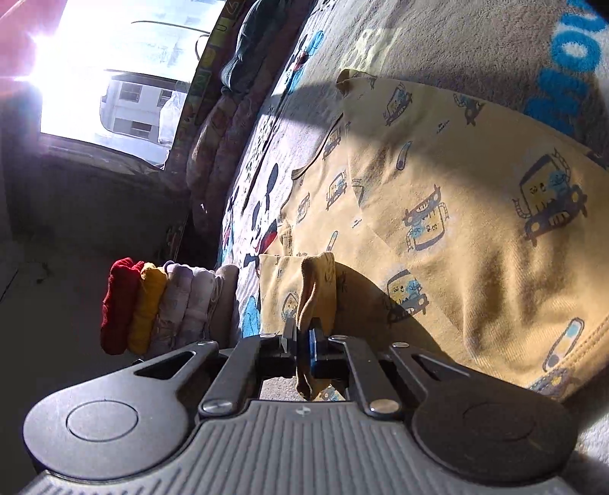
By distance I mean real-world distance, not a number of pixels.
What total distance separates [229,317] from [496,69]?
0.574 metres

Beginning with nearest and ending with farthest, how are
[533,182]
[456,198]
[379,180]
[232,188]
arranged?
[533,182]
[456,198]
[379,180]
[232,188]

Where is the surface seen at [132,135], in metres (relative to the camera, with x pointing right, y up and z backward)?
(-1.128, 0.812, -1.532)

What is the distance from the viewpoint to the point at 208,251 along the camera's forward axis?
1.703 m

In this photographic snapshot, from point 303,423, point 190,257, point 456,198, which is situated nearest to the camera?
point 303,423

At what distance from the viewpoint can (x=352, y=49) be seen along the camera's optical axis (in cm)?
30.1

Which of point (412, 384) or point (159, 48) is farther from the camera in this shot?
point (159, 48)

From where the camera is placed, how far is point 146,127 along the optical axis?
153.8cm

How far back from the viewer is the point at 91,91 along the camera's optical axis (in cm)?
127.1

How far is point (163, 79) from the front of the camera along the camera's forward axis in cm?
139.6

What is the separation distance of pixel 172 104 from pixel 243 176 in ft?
3.434

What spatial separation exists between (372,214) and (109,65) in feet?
6.783

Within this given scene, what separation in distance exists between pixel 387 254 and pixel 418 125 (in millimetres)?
82

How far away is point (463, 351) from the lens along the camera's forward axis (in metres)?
0.102

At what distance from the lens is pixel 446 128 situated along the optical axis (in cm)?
12.9

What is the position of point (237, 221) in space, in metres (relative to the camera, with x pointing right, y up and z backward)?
(-0.183, 0.101, -0.809)

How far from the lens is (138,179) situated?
1.557 metres

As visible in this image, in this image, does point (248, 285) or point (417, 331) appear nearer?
point (417, 331)

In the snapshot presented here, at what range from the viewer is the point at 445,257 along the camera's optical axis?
0.401 ft

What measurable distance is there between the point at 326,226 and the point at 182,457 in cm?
22.0

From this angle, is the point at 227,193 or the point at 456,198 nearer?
the point at 456,198

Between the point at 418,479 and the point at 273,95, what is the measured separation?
1021 millimetres

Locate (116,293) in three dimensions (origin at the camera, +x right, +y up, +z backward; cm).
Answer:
(-35.7, -7.2, -46.4)
